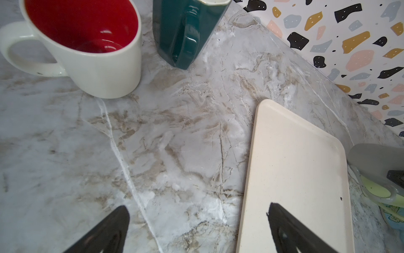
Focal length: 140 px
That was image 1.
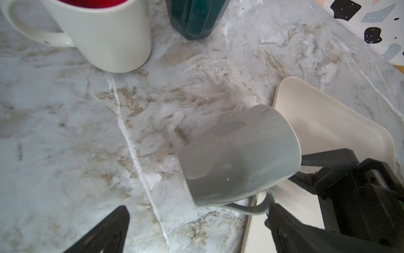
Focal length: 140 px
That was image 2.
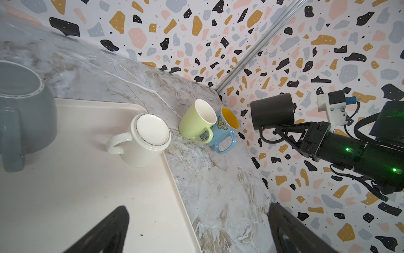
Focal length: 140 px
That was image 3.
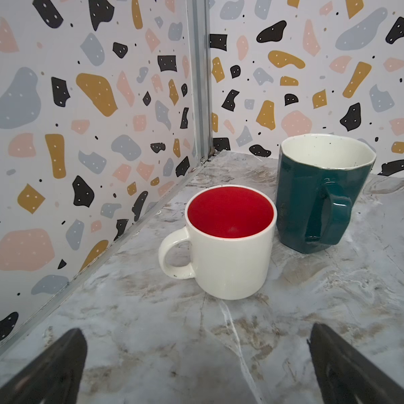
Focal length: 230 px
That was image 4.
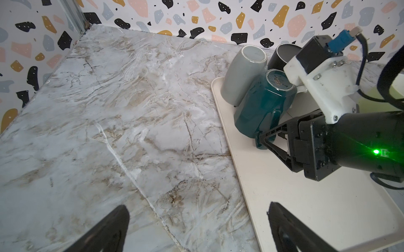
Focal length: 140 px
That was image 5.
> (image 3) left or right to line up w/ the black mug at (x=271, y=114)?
Going by the photo, right.
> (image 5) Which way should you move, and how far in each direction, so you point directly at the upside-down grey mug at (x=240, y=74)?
0.082 m right and 0.056 m up to line up with the upside-down grey mug at (x=240, y=74).
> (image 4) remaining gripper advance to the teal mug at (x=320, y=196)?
About 0.129 m.
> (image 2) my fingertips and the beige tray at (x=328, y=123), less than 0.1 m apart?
No
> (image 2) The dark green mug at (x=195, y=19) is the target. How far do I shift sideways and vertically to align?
0.004 m left and 0.114 m up.
